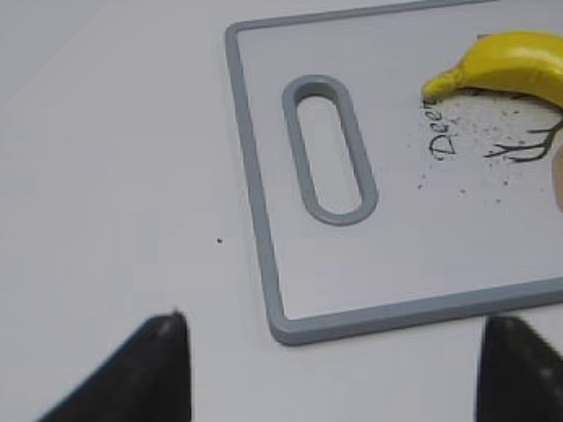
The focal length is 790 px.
The front-to-back separation from pixel <190, 309> back to pixel <490, 8> is 11 cm.
Pixel <354, 254> is at a depth of 39 cm.
Pixel <133, 421> is at a depth of 9 cm.
From the lens, pixel <234, 359> is about 37 cm away.
Relative to the camera, pixel <240, 127> sits at a depth of 45 cm.
The estimated distance from pixel <234, 359> to pixel <240, 127> is 14 cm.
